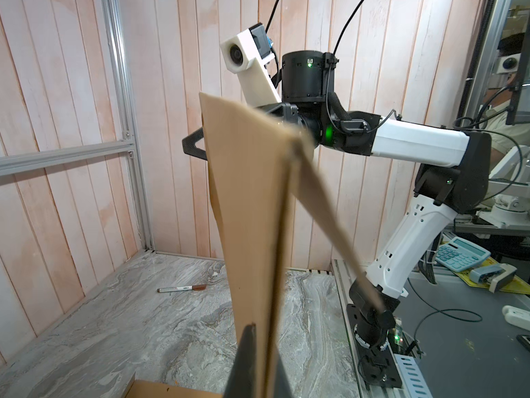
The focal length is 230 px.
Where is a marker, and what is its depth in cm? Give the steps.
Location: (183, 288)
Edges: (156, 290), (206, 286)
Size in the image = sqrt((206 - 156)**2 + (290 - 286)**2) = 50 px
True size ~ 14.4 cm
Distance = focal length * true size / size in the image = 230 * 14.4 / 50 = 66.2 cm
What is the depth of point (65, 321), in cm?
57.3
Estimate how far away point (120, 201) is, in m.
0.80
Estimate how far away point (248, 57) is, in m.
0.25
